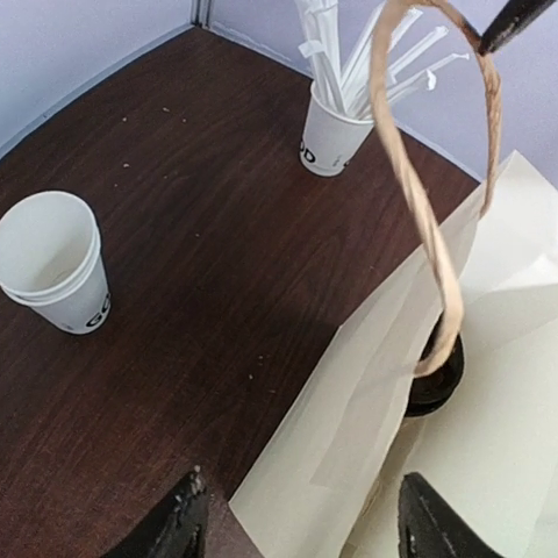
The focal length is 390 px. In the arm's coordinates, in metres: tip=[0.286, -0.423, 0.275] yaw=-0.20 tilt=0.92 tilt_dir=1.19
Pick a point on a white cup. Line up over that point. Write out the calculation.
White cup: at (45, 243)
Where the gripper would land: (237, 480)
Error right in the image: about -0.176 m
Error up in the image: about 0.160 m
Image right, in the arm's axes = (cos(yaw), sin(yaw)) = (cos(-0.20), sin(-0.20)) = (0.980, -0.199)
Image up, in the arm's axes = (-sin(yaw), cos(yaw)) = (0.199, 0.980)
Move = error right * image right + error up * image up = -0.176 * (0.980, -0.199) + 0.160 * (0.199, 0.980) = (-0.141, 0.192) m
Goal = tip + move = (0.286, -0.423) + (-0.141, 0.192) = (0.145, -0.231) m
Distance to move = sqrt((-0.141)^2 + 0.192^2) = 0.238 m
Lined up before moving (within 0.02 m)? 0.238 >= 0.02, so no
